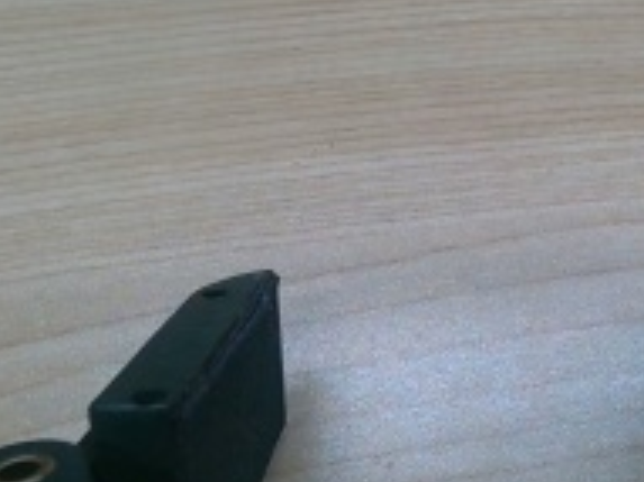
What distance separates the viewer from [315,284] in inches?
4.62

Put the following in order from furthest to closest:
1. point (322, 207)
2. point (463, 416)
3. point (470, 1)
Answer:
point (470, 1) → point (322, 207) → point (463, 416)

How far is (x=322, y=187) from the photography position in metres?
0.128

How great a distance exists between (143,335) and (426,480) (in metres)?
0.049

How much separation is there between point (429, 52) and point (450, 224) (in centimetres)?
4.1

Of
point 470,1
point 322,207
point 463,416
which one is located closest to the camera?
point 463,416

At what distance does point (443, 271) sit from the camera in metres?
0.116

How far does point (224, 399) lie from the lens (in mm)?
73

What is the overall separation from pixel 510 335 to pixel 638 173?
40 millimetres

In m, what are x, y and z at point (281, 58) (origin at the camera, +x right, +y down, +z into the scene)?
(-0.007, -0.035, 0.146)

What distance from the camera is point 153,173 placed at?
0.438 ft

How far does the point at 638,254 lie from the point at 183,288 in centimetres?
7.3

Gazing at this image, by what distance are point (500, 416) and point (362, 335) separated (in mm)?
24

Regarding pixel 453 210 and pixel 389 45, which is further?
pixel 389 45

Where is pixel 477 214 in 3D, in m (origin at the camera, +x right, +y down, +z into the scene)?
(0.026, -0.005, 0.121)

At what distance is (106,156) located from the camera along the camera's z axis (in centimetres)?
13.7

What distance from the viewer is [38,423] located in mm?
110

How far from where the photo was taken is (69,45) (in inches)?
6.04

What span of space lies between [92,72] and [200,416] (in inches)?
3.92

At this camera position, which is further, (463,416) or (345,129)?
(345,129)

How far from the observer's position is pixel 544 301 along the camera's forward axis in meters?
0.111

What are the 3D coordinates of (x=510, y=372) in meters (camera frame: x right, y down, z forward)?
(0.028, 0.020, 0.105)
